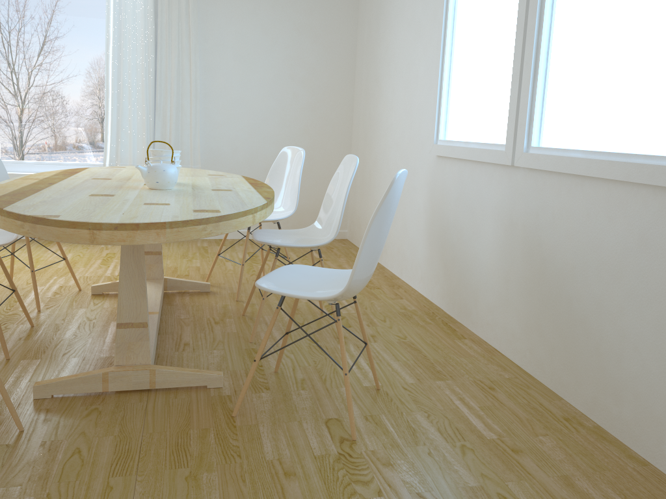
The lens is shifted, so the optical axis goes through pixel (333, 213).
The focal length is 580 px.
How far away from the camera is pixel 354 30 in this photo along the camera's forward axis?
516cm

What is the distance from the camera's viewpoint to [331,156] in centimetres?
529

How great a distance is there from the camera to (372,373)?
2460 mm

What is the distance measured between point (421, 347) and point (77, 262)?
259 centimetres

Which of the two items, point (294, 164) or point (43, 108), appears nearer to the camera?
point (294, 164)

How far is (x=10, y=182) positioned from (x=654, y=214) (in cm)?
252

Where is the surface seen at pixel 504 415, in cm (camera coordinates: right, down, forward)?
(64, 75, 214)

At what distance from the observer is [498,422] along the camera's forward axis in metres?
2.09

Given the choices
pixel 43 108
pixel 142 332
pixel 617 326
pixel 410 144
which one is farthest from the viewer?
pixel 43 108

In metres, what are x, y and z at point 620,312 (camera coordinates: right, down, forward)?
(1.00, 0.35, 2.01)

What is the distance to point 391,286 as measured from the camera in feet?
12.6

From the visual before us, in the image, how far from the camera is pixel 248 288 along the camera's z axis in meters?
3.65

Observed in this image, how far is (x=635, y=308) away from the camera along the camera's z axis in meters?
1.94

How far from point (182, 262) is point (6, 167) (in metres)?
1.78

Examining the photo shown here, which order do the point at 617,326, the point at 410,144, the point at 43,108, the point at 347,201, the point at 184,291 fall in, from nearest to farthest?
the point at 617,326, the point at 184,291, the point at 410,144, the point at 43,108, the point at 347,201

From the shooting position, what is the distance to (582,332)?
2.20 meters

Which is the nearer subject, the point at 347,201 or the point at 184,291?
the point at 184,291

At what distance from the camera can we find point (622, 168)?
6.38ft

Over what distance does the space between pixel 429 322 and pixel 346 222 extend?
2.36 metres

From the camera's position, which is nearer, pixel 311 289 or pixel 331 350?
pixel 311 289

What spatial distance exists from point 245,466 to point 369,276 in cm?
72

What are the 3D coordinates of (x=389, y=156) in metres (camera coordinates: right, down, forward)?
(0.43, -0.43, 4.31)

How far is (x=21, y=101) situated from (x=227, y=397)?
3.67 meters
